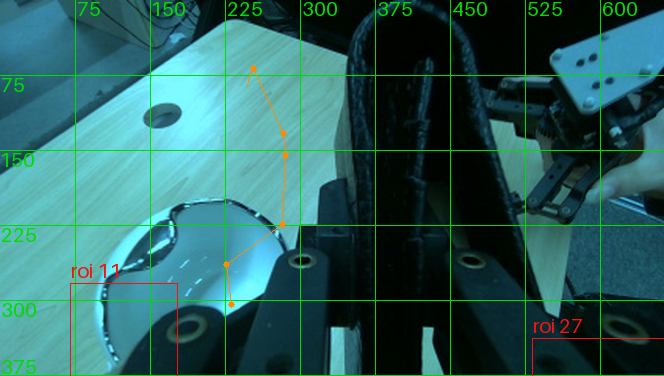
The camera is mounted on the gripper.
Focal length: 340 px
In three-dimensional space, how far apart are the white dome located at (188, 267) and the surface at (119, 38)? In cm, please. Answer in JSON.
{"value_cm": 160.4}
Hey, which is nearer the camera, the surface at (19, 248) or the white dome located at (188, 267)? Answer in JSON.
{"value": "white dome located at (188, 267)"}
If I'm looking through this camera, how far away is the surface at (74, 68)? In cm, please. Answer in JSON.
{"value_cm": 134.7}
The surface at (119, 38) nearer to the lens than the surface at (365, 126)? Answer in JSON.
{"value": false}
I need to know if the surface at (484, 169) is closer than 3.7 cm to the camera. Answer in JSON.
{"value": false}
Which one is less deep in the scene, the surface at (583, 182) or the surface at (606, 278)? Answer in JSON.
{"value": "surface at (583, 182)"}
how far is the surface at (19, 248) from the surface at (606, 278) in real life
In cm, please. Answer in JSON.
{"value_cm": 130.0}
